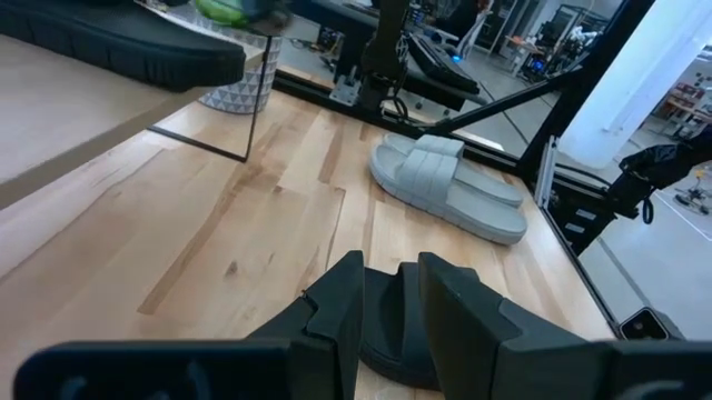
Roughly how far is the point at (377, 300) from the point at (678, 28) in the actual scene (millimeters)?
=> 3478 mm
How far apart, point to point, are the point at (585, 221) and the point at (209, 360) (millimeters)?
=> 860 mm
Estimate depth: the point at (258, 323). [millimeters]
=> 256 mm
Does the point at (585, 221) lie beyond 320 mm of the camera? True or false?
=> true
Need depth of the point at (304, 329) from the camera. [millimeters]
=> 61 mm
